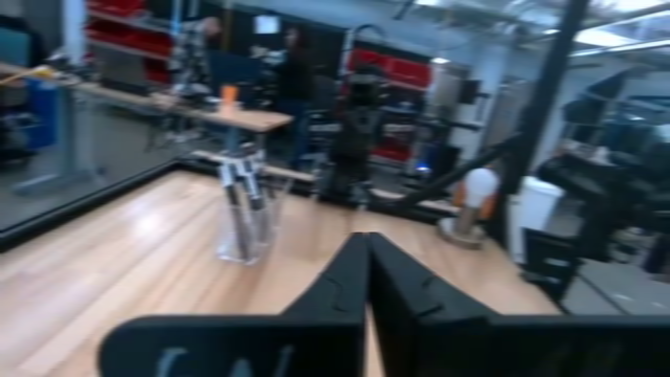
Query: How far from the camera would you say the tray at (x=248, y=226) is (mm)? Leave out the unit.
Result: 456
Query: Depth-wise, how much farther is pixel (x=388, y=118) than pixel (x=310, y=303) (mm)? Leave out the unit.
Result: 510
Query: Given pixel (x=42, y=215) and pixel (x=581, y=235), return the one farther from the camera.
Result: pixel (x=581, y=235)
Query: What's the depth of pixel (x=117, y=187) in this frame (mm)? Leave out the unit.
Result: 555
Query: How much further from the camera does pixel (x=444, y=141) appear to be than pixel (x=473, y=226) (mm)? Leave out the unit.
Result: 3120
